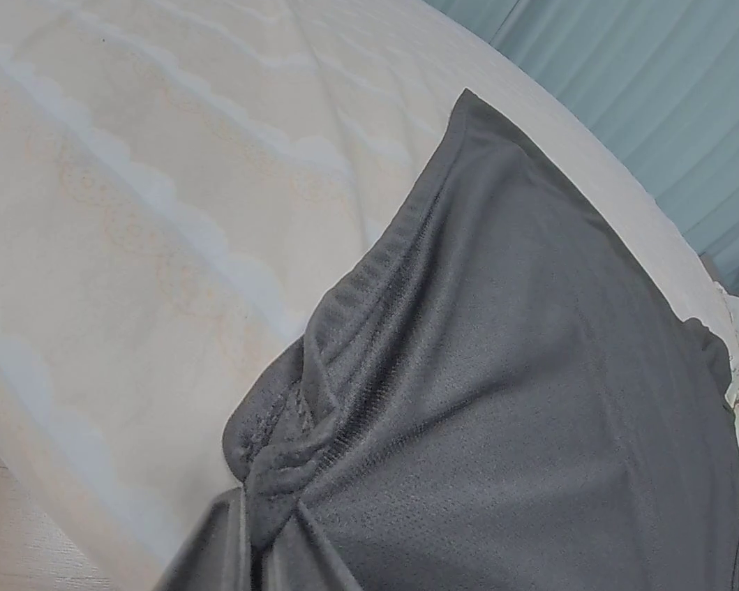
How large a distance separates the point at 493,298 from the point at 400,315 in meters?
0.069

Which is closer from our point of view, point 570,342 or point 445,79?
point 570,342

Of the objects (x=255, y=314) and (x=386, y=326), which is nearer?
(x=255, y=314)

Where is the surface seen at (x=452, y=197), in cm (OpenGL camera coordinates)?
(5.0, 5.6, -21.5)

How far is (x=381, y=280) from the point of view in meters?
0.145

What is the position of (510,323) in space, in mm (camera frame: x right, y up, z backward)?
(72, -13, -187)

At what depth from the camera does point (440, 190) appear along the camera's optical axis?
0.213 metres

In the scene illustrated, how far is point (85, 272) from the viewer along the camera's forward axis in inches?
3.46

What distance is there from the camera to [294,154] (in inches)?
6.73

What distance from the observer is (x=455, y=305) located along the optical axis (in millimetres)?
166

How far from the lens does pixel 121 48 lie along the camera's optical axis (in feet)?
0.513

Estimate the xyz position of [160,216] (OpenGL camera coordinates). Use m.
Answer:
(-0.072, 0.029, -0.112)

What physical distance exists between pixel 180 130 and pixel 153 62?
0.073 meters

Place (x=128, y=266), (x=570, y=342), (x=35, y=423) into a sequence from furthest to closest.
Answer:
(x=570, y=342), (x=128, y=266), (x=35, y=423)

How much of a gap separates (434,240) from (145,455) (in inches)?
6.09

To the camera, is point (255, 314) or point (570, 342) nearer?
point (255, 314)

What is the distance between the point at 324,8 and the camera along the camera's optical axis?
396mm

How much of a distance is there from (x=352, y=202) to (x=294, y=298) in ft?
0.220

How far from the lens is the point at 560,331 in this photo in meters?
0.217

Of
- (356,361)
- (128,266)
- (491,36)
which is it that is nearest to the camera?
(128,266)

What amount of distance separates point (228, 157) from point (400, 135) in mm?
141

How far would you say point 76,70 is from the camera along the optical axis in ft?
0.422

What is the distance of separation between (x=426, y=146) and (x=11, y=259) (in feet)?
0.829
